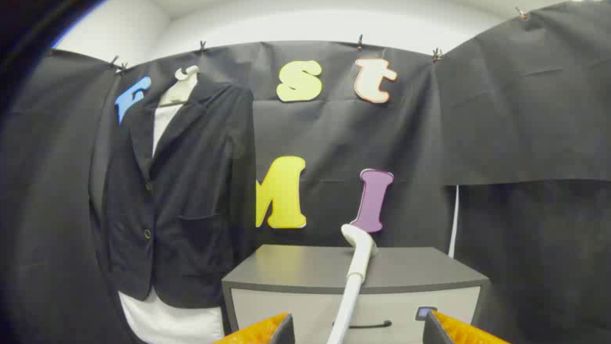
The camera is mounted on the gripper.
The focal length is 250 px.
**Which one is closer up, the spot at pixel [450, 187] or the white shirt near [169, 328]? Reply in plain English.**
Comparing the spot at pixel [450, 187] and the white shirt near [169, 328], the smaller distance from the camera belongs to the white shirt near [169, 328].

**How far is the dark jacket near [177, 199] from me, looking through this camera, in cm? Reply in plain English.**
The dark jacket near [177, 199] lies at roughly 52.5 cm from the camera.

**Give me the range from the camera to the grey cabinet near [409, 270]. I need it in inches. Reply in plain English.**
The grey cabinet near [409, 270] has a depth from the camera of 18.7 in.

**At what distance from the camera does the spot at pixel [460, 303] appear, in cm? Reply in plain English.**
From where the picture was taken, the spot at pixel [460, 303] is about 36.3 cm away.

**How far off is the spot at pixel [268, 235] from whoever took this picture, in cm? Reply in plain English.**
In this image, the depth of the spot at pixel [268, 235] is roughly 97.2 cm.

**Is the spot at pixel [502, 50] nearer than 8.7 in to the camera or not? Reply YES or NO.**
NO.

